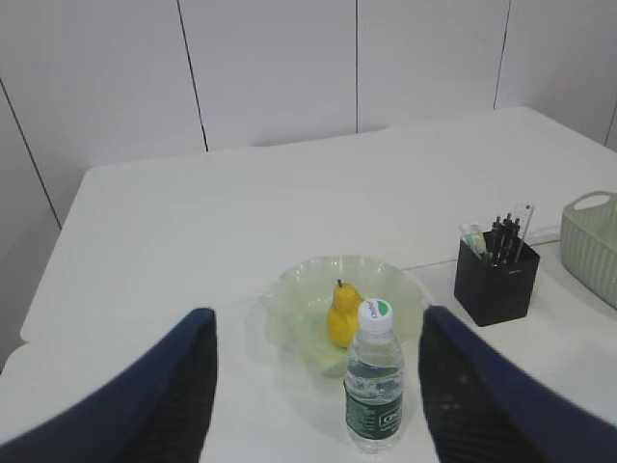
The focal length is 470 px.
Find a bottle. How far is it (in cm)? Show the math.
Pixel: (374, 381)
Endpoints: (346, 370), (402, 370)
Apparent span = 402 - 346 = 56 px
Actual span ≈ 5.4 cm
Distance = focal length · actual span / apparent span = 470 · 5.4 / 56 = 45.3 cm
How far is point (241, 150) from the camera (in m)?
1.221
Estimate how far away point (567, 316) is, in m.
0.664
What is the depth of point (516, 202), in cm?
93.4
